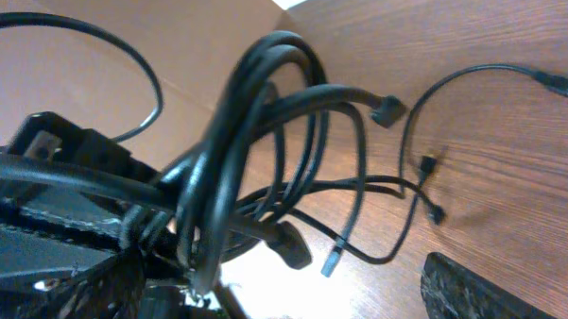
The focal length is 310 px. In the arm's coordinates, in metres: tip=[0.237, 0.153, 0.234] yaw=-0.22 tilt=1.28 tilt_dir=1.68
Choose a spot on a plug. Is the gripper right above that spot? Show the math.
Plug: at (563, 86)
Spot straight below the gripper: (285, 265)
Offset right in the picture ≈ 0.115 m
Offset up in the picture ≈ 0.199 m
Picture right, in the arm's axes = (cos(yaw), sin(yaw)) = (cos(-0.22), sin(-0.22)) = (0.976, -0.218)
Picture up, in the arm's axes = (-sin(yaw), cos(yaw)) = (0.218, 0.976)
Move = offset right × picture right + offset up × picture up = 0.115 × (0.976, -0.218) + 0.199 × (0.218, 0.976) = (0.156, 0.169) m
New position = tip + move = (0.237, 0.153) + (0.156, 0.169) = (0.393, 0.322) m
Length of the move = √(0.156² + 0.169²) = 0.230 m
Lined up (within 0.02 m)? 0.230 ≥ 0.02, so no
